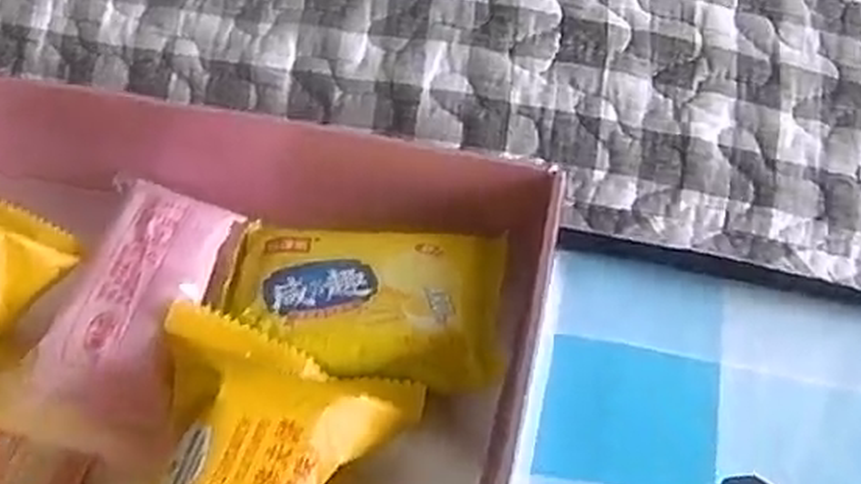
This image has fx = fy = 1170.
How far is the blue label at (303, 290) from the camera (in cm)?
34.5
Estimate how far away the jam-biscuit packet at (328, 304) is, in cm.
34.2
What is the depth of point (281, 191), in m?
0.38
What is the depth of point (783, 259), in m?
0.37
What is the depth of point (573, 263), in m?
0.39
